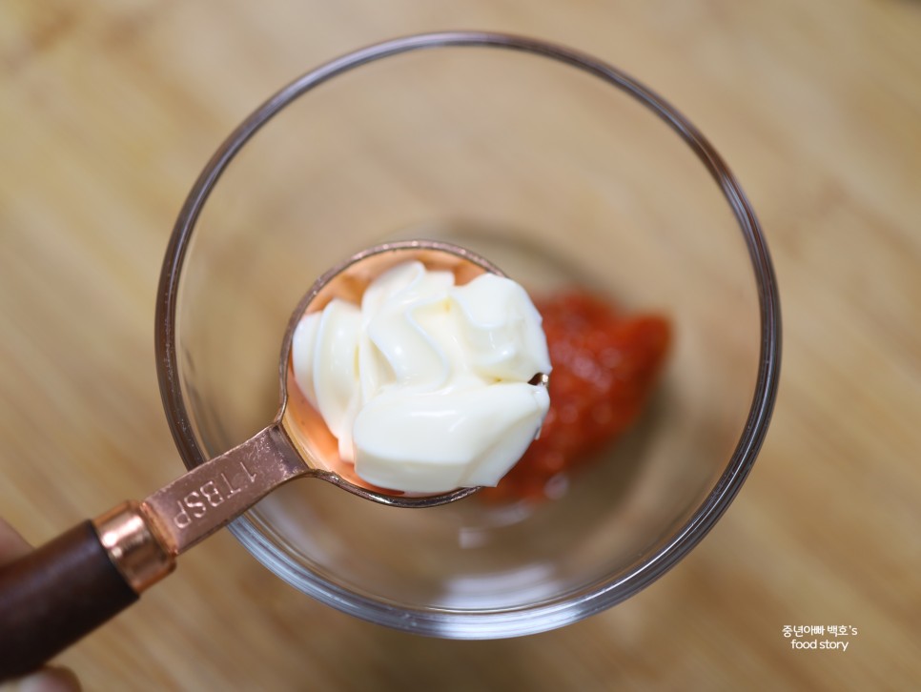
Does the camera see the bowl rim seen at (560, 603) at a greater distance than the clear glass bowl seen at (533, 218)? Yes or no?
no
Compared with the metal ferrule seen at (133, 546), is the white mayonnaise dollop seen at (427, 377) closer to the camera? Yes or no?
no
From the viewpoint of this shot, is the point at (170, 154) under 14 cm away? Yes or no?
no
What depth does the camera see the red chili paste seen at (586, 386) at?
25.2 cm
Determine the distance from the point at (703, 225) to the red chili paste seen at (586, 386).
4.3 cm
